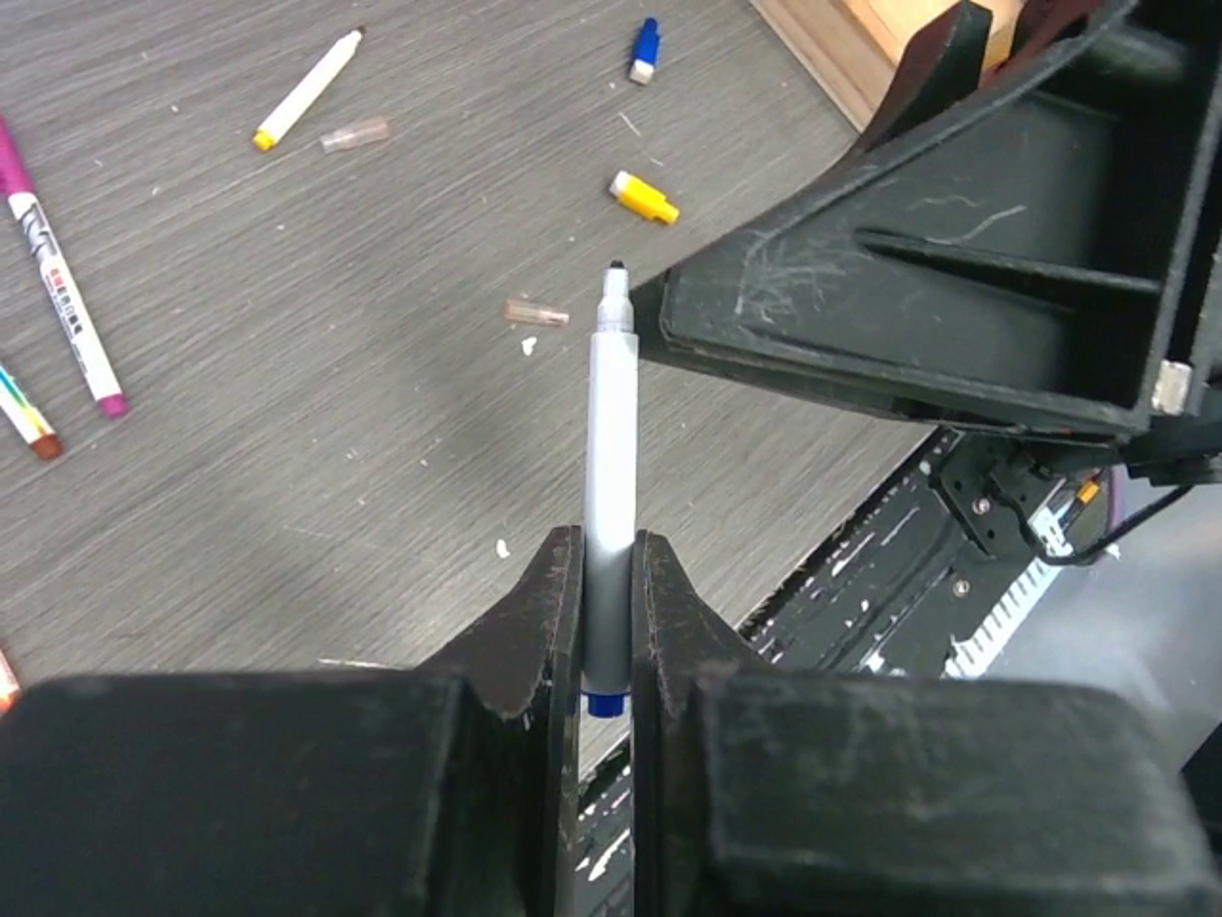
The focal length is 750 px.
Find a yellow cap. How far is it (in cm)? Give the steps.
Location: (642, 199)
Edge pixels: (613, 181), (675, 218)
Apparent size = √((675 − 613)² + (218 − 181)²) = 72 px
True size ≈ 4.1 cm
Distance from the camera = focal length × true size ÷ apparent size = 750 × 4.1 ÷ 72 = 42.7 cm
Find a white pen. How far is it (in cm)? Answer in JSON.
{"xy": [613, 344], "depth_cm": 13.6}
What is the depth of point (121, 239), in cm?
32.8
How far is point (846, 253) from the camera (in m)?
0.13
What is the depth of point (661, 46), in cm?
45.3
